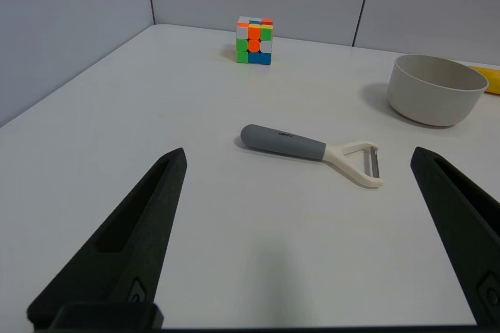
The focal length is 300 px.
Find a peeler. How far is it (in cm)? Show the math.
Position in the image: (262, 138)
Endpoints: (252, 124), (378, 168)
Apparent span = √((378 - 252)² + (168 - 124)²) = 133 px
Actual span ≈ 13.5 cm
Depth = focal length × actual span / apparent span = 300 × 13.5 / 133 = 30.5 cm
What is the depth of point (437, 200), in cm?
10.1
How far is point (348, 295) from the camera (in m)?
0.197
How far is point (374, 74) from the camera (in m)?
0.498
